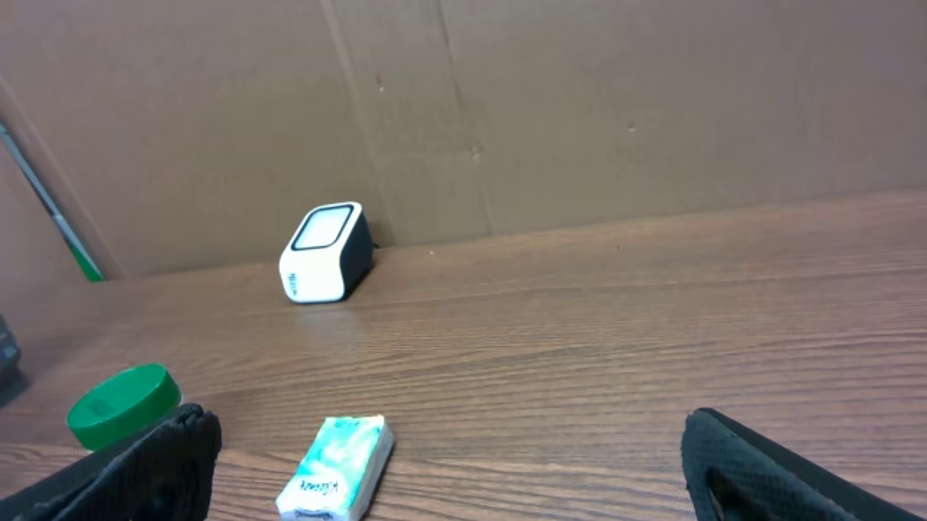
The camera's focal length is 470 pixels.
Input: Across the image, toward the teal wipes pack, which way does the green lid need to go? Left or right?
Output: Right
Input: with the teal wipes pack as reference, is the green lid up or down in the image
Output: Up
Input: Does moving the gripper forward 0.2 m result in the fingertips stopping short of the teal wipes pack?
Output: No
